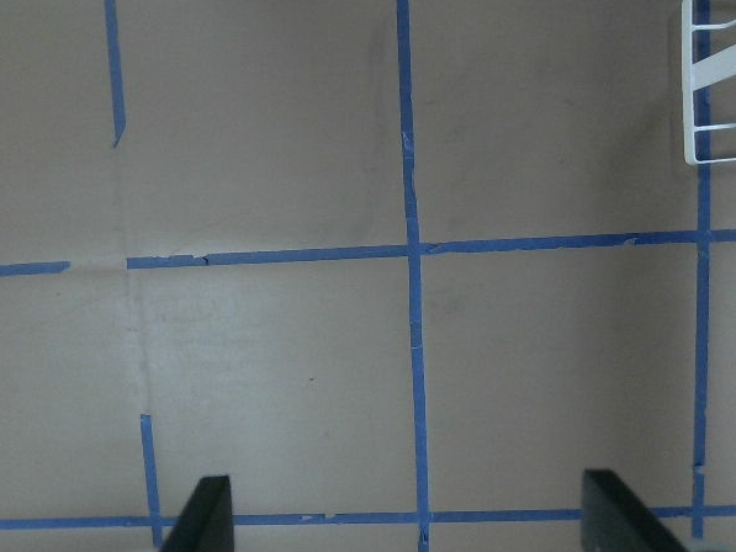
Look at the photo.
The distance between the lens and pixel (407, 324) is 49 centimeters.
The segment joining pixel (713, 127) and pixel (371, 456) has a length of 39 centimeters.
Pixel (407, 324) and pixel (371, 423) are 9 centimeters apart.
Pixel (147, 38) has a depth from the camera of 48 centimeters.
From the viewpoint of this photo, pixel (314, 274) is 49 centimeters away.
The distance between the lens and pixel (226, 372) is 51 centimeters.
